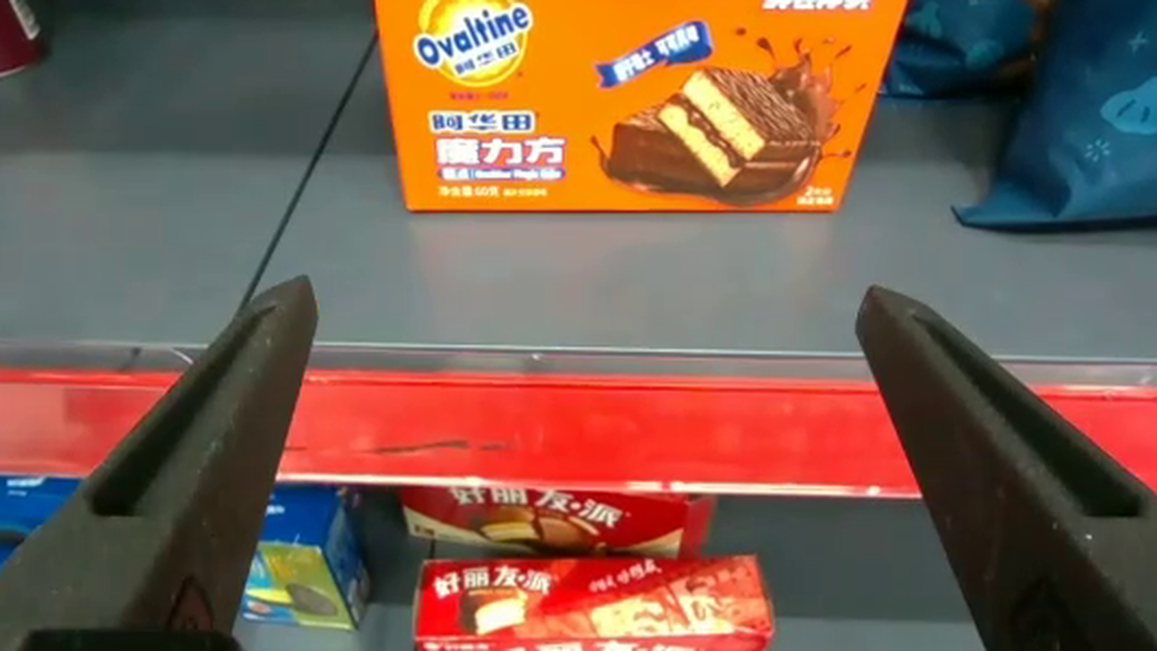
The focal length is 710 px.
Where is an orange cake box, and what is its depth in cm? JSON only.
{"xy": [643, 68], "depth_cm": 26.3}
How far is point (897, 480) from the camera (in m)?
0.240
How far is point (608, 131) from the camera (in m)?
0.280
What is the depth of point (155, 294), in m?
0.267
